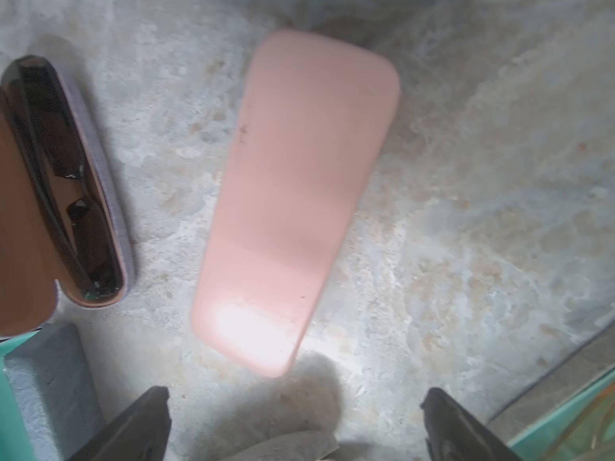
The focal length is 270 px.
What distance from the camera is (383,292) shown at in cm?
16.3

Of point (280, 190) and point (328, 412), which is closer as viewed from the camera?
point (280, 190)

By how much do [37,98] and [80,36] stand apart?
0.173 feet

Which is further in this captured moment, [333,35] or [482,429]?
[333,35]

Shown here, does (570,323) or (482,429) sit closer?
(482,429)

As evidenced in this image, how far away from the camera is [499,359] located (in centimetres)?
15.4

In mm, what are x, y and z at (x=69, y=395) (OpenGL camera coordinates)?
(-192, -124, -201)

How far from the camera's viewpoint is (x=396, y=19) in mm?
141

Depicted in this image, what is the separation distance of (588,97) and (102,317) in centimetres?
34.5

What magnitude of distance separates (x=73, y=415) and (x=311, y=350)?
202 mm

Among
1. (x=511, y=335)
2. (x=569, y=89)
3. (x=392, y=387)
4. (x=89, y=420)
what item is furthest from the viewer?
(x=89, y=420)

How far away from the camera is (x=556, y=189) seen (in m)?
0.14

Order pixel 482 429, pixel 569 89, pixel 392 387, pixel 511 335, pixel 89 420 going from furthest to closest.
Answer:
pixel 89 420
pixel 392 387
pixel 511 335
pixel 569 89
pixel 482 429

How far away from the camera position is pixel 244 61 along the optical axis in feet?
0.54

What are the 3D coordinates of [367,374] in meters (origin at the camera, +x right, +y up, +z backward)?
(0.039, -0.088, -0.173)

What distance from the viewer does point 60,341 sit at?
206mm

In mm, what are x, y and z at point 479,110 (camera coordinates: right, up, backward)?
(85, 55, -139)

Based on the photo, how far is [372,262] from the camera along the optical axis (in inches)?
6.39

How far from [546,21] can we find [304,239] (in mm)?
142

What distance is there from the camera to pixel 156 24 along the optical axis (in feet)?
0.57

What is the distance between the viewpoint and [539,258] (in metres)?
0.14

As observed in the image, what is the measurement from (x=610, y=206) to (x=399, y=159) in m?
0.10

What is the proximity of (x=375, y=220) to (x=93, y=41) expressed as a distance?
22.5 centimetres
